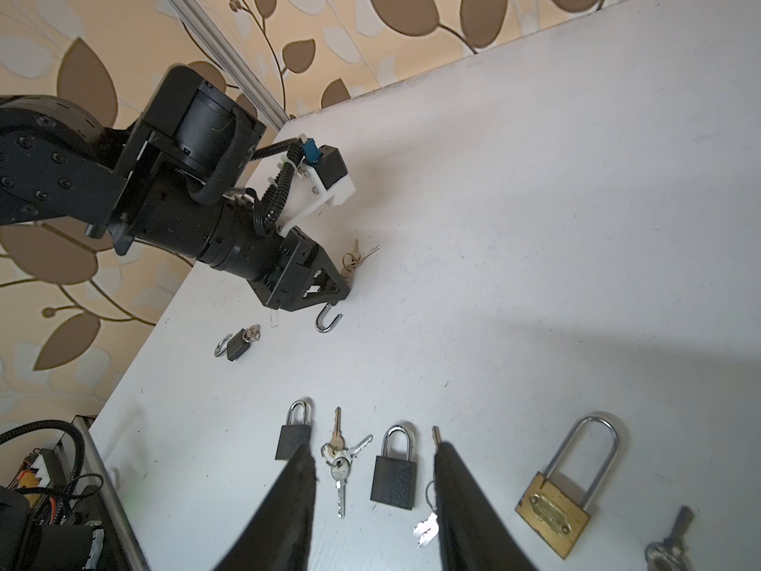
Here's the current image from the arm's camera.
1. To narrow the gap to the silver key located at column 342, row 465, which vertical direction should the gripper move in the picture?
down
2. Is the straight-line distance from the robot's fingertips to the dark padlock located at column 295, row 433 more than 49 cm?
No.
3. Please indicate whether the silver key located at column 342, row 465 is to the right or left of the gripper jaws in the image.
left
